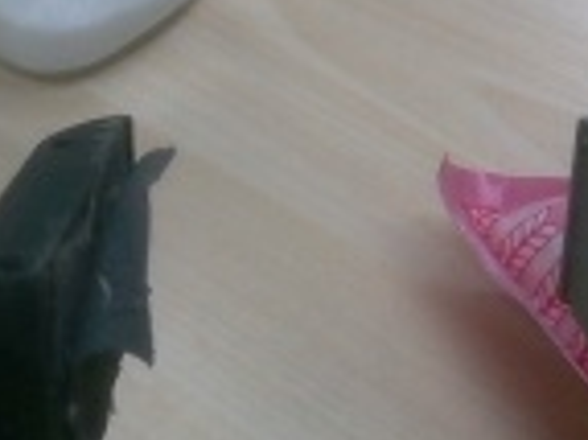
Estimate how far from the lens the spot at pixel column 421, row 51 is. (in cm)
25.2 cm
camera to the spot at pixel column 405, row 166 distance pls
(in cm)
22.7 cm
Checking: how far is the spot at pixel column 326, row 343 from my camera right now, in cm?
19.6 cm
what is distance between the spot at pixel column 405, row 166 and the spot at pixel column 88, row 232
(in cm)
15.3 cm
